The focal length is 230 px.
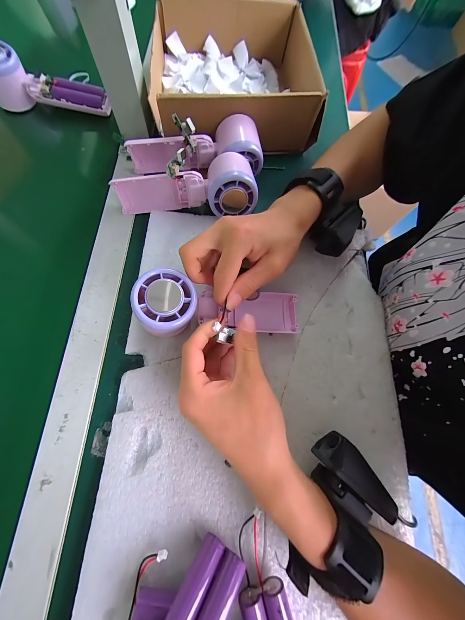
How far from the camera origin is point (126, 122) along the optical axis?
0.299 meters

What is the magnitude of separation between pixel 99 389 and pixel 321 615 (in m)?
0.266

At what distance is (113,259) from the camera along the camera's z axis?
0.889 ft

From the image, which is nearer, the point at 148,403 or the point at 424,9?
the point at 148,403

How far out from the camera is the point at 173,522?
0.198 m

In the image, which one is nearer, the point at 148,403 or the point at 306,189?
the point at 148,403

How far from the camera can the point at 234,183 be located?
0.247 m

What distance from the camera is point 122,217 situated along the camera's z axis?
0.943 feet

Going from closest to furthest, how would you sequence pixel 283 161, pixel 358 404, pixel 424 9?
pixel 358 404
pixel 283 161
pixel 424 9

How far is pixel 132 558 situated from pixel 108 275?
0.859 ft

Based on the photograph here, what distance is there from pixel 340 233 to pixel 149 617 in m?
0.360

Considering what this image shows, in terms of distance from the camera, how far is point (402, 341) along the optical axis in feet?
0.803

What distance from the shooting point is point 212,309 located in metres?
0.228

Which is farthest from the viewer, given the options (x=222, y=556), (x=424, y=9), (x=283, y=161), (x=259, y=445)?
(x=424, y=9)

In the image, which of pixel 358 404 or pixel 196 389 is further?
pixel 358 404

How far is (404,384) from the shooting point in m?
0.264

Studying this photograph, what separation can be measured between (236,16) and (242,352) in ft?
1.648

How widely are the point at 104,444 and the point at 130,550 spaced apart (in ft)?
0.274

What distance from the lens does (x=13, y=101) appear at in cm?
31.1

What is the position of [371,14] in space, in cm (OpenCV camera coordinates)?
(49.1, -105.7, 84.7)

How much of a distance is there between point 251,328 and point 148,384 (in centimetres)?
11.9

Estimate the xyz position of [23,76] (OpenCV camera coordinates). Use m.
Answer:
(-0.289, -0.322, 0.301)

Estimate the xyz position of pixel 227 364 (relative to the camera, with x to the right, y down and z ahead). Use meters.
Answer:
(-0.006, 0.053, 0.226)
